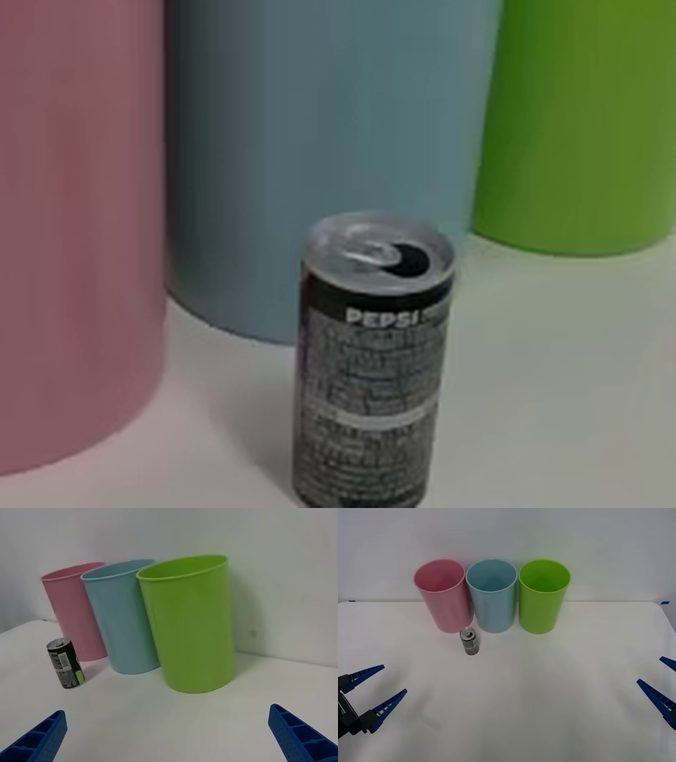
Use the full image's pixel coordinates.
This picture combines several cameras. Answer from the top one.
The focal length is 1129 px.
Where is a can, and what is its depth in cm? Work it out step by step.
Position in the image: (371, 371)
Endpoints: (295, 365), (443, 374)
Span in pixels = √((443 − 295)² + (374 − 365)²) = 148 px
True span ≈ 5.2 cm
Depth = focal length × true span / span in pixels = 1129 × 5.2 / 148 = 39.7 cm
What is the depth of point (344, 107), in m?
0.449
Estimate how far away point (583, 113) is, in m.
0.554
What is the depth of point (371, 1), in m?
0.426
